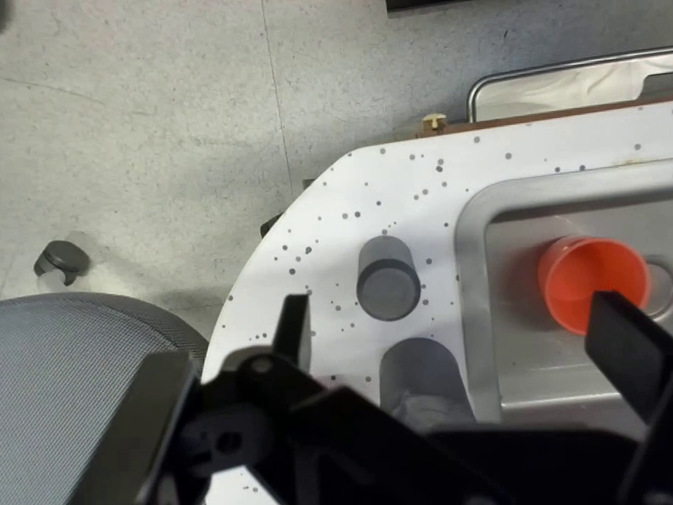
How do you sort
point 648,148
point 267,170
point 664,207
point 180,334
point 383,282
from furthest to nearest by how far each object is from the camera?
1. point 267,170
2. point 180,334
3. point 664,207
4. point 648,148
5. point 383,282

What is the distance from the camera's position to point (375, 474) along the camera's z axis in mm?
77

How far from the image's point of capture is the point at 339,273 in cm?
28.2

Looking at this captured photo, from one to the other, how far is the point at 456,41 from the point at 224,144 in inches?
15.69

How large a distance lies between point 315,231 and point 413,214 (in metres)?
0.053

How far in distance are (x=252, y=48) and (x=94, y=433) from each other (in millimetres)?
602

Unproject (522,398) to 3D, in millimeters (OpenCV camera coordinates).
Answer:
(124, 97, 336)

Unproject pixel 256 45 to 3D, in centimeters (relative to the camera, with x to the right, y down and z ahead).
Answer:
(-12.3, -32.2, 81.1)

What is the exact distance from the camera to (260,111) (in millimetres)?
833

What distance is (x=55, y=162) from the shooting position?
0.898m

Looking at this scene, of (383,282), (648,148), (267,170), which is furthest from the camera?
(267,170)

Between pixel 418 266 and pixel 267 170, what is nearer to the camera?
pixel 418 266

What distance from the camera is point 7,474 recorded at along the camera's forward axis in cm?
46.6

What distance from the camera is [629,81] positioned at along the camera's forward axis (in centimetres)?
35.8

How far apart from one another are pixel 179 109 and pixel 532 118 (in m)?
0.709

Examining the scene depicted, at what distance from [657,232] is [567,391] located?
0.116 m

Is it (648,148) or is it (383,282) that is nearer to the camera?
(383,282)

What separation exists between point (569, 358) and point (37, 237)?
0.915 metres

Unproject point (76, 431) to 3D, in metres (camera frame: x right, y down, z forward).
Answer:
(-0.219, 0.151, 0.447)

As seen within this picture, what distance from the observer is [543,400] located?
0.334 meters

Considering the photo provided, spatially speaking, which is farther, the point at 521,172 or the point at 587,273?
the point at 587,273

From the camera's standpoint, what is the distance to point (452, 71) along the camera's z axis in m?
0.779

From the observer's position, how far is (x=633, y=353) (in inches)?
5.18
